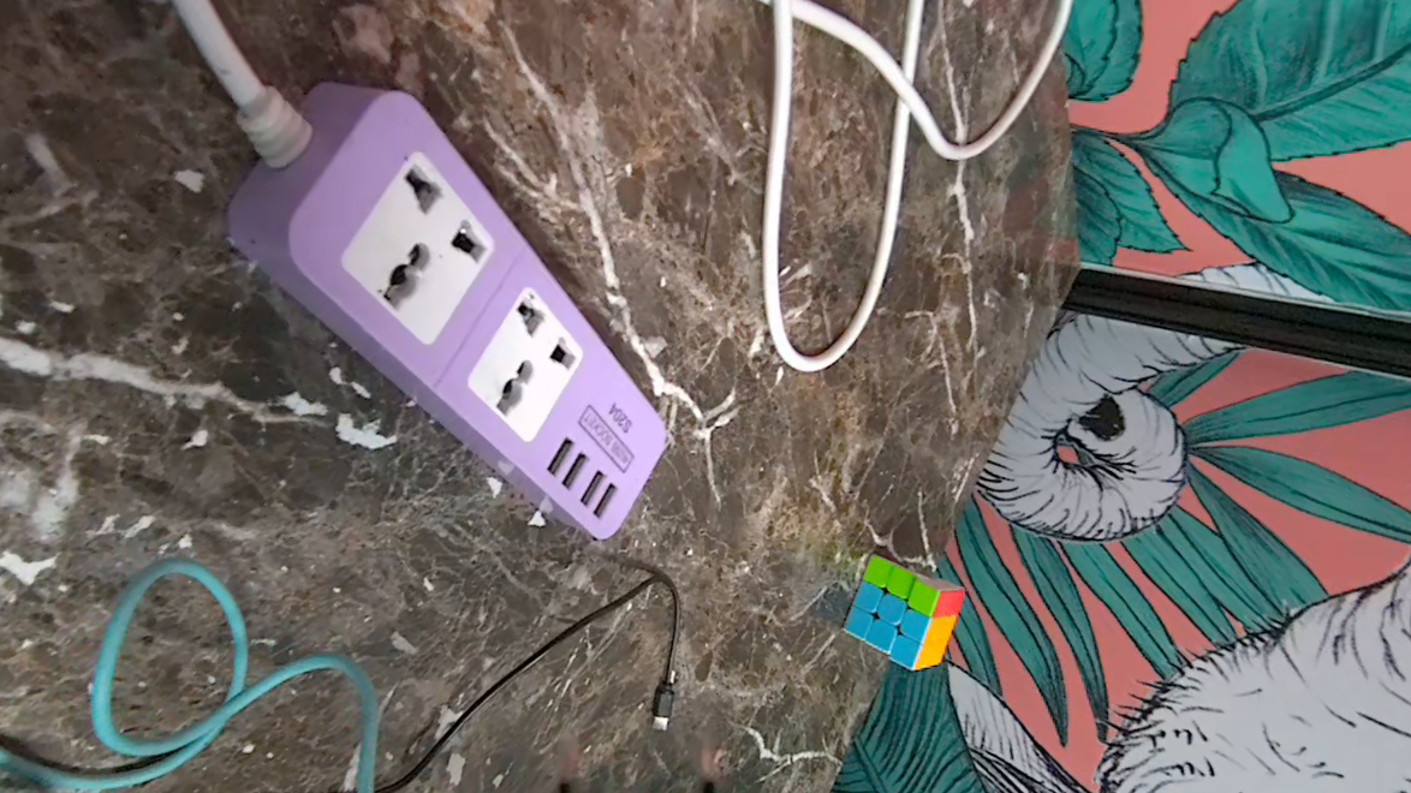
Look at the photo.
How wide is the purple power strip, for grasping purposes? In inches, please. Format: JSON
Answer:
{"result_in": 2.1}
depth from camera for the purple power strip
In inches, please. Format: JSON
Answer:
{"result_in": 8.3}
